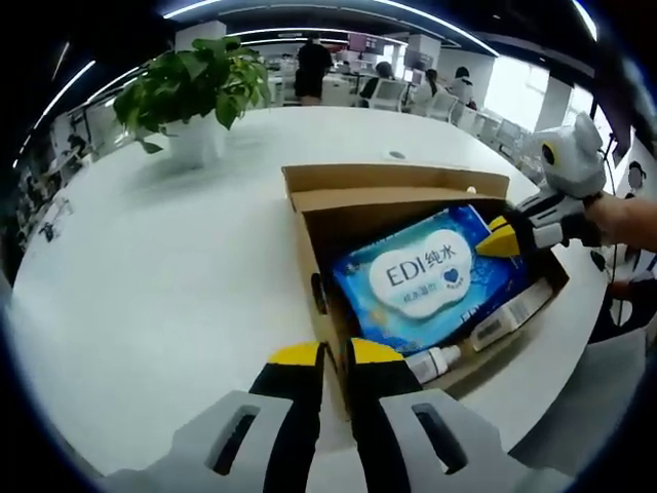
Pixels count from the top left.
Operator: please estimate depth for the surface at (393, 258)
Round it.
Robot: About 0.20 metres
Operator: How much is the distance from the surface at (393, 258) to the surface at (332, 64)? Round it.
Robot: About 2.88 metres
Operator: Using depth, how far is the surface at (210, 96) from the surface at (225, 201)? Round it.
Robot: About 0.22 metres
